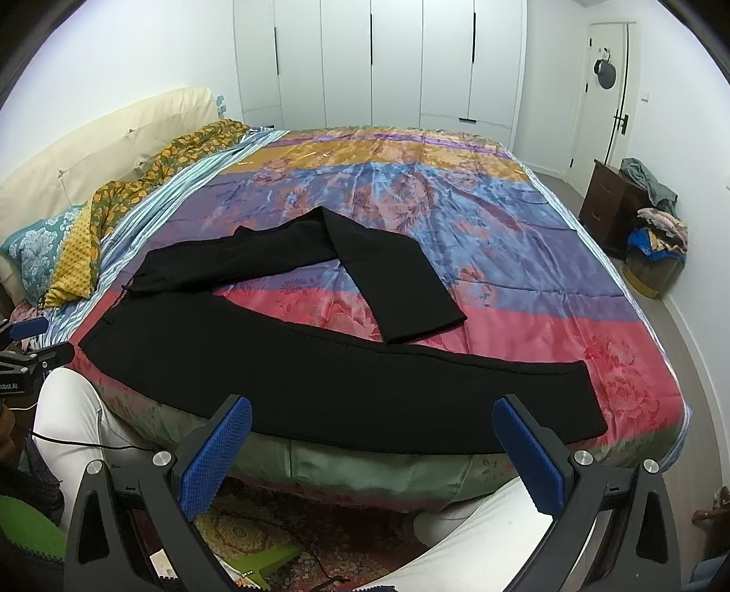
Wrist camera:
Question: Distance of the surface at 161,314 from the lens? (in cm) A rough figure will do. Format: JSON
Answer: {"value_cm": 43}

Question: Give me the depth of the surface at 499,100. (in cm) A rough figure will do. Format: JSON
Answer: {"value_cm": 169}

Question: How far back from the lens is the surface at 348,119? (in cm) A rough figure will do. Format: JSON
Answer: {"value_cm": 204}

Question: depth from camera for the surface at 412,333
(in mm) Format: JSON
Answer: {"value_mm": 394}

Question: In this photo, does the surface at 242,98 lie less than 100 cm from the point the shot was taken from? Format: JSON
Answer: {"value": false}

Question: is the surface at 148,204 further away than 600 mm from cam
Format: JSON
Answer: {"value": true}

